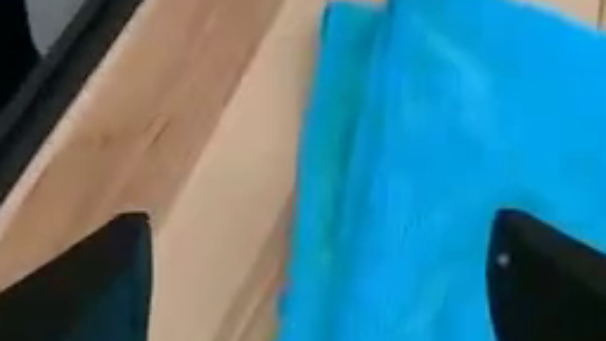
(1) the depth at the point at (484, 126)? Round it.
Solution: Close to 30 centimetres.
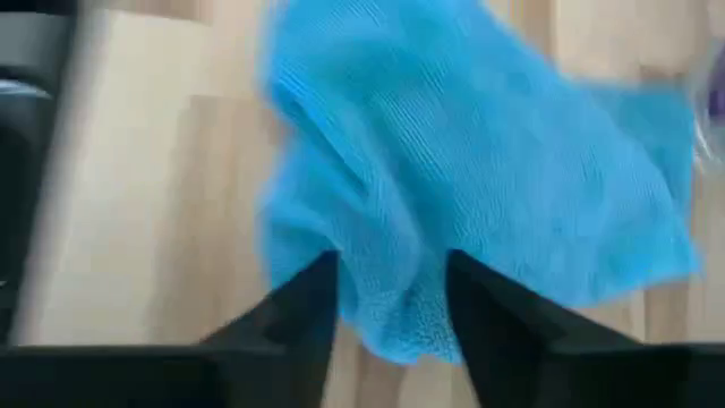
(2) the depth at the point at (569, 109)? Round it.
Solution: Close to 16 centimetres.
